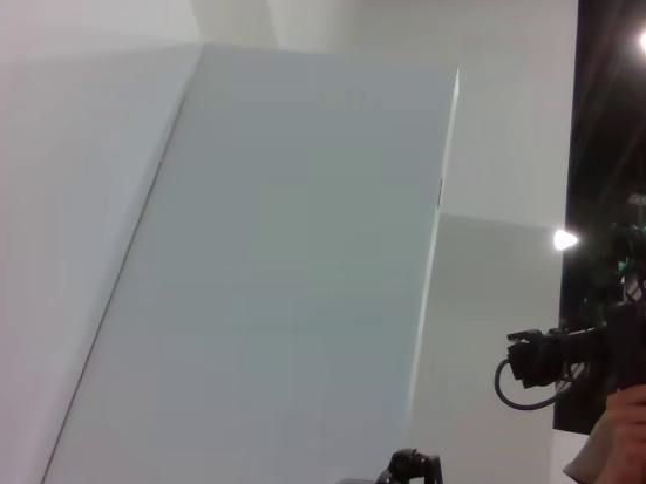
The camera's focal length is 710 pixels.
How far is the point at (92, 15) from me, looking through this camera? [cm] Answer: Approx. 79.8 centimetres
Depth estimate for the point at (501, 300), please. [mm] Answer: Approx. 2032 millimetres
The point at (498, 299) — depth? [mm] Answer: Approx. 2035 millimetres
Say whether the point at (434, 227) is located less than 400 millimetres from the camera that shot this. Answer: No
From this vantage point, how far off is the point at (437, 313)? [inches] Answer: Approx. 79.8 inches
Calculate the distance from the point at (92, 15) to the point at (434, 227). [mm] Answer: Approx. 473 millimetres
